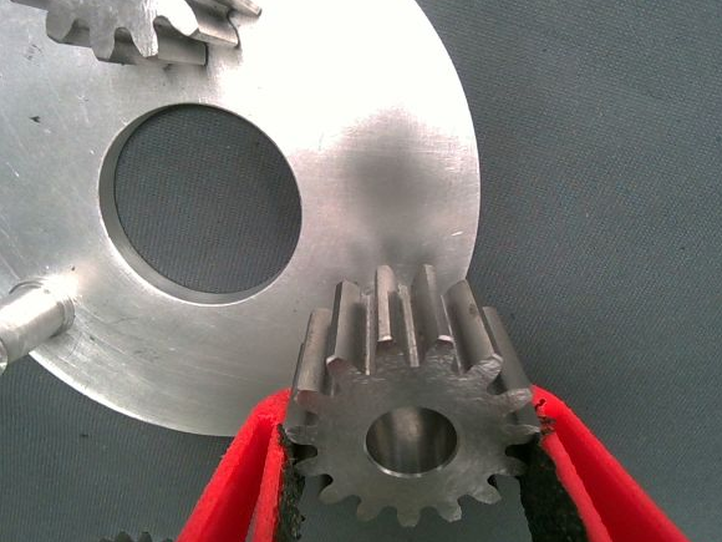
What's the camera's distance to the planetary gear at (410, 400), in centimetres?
Around 7.4cm
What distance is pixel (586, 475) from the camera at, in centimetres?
Around 7.1cm
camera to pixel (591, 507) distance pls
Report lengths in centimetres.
Around 6.5cm
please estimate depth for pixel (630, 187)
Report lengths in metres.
Around 0.119m
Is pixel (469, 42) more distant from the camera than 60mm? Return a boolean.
True
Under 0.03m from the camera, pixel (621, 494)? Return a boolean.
False
